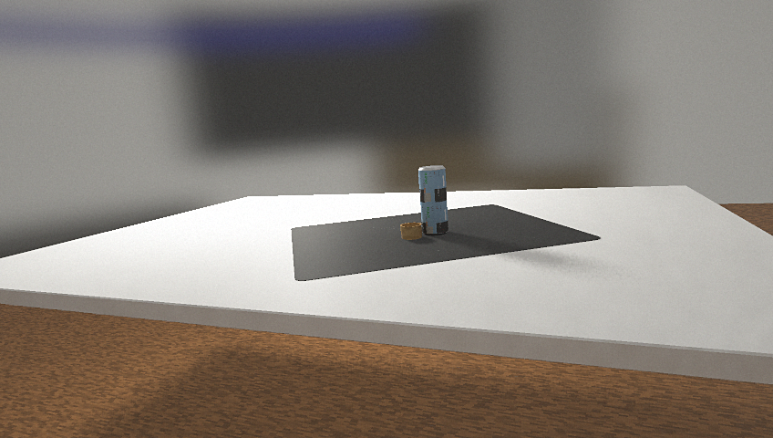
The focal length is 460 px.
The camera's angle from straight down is 79°.
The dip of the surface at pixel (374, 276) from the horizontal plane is 0°.
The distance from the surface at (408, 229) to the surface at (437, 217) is 61 mm.
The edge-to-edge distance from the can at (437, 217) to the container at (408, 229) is 6 mm.
